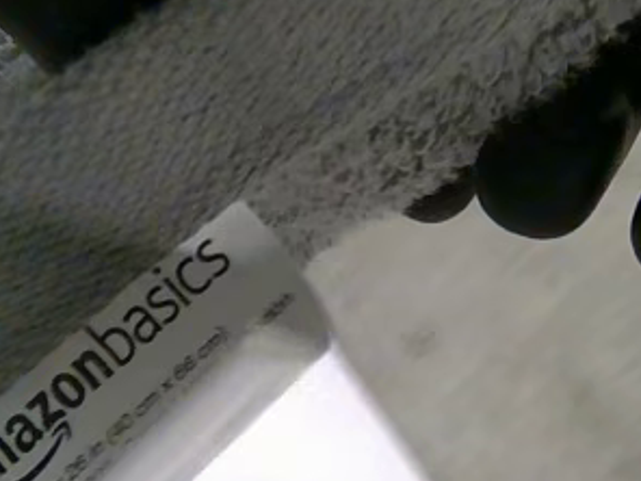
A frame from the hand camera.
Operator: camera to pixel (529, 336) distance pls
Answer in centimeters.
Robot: 66.2 cm.
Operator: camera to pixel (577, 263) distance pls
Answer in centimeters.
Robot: 63.8 cm.
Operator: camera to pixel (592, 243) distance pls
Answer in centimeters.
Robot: 63.1 cm.
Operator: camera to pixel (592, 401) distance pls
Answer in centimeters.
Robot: 63.7 cm.
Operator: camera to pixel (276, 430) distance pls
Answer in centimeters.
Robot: 62.7 cm.
